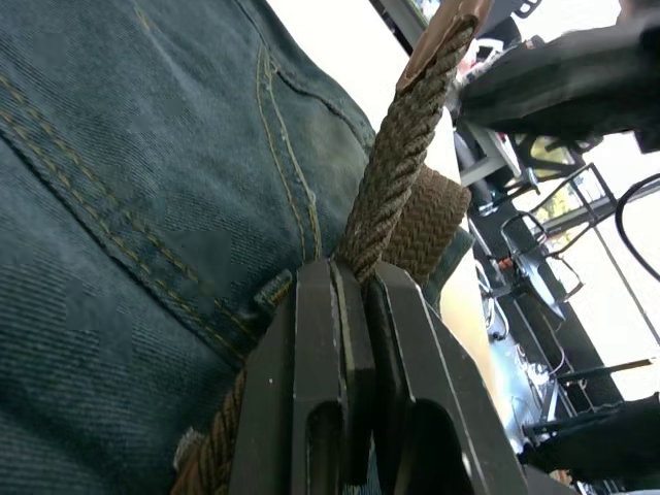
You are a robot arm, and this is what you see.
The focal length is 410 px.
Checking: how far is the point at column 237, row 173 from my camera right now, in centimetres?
13.3
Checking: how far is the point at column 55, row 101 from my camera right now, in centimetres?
9.8
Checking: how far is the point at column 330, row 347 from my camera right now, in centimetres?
6.1
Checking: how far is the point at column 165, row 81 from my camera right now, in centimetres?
13.6
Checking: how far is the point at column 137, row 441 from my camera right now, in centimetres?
7.4
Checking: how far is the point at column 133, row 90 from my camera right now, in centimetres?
12.1
